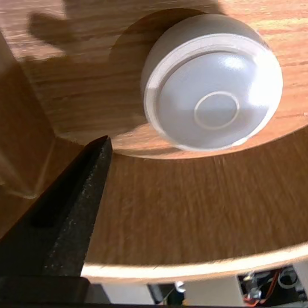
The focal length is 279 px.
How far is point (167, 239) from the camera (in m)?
0.203
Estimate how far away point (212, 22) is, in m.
0.146
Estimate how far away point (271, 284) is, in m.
0.376
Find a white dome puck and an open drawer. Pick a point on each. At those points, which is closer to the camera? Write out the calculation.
White dome puck: pixel (212, 85), depth ≈ 14.6 cm
Open drawer: pixel (182, 206), depth ≈ 22.7 cm
Comparison: 14.6 < 22.7
Closer: white dome puck
